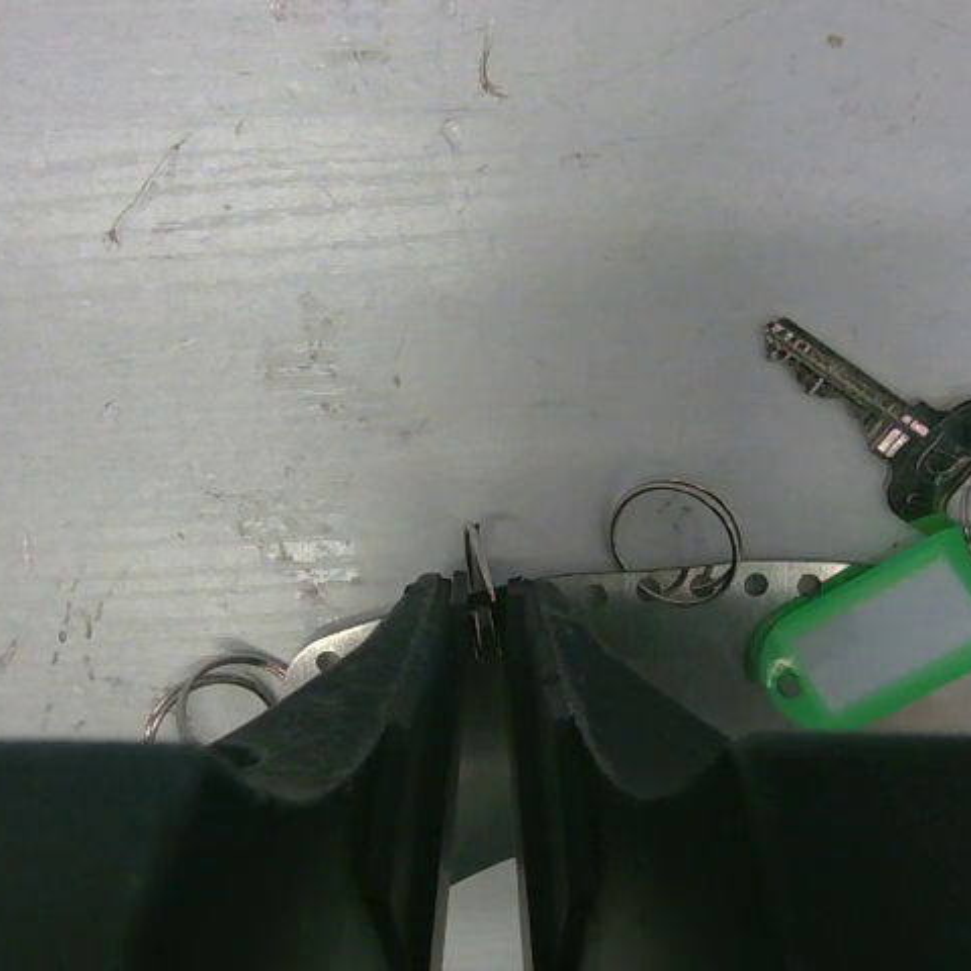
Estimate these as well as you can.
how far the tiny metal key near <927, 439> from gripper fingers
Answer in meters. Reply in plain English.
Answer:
From the fingertips, the distance to the tiny metal key near <927, 439> comes to 0.079 metres.
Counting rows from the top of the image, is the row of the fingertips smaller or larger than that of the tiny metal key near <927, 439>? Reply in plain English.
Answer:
The row number is larger for the fingertips.
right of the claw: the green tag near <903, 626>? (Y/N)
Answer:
Y
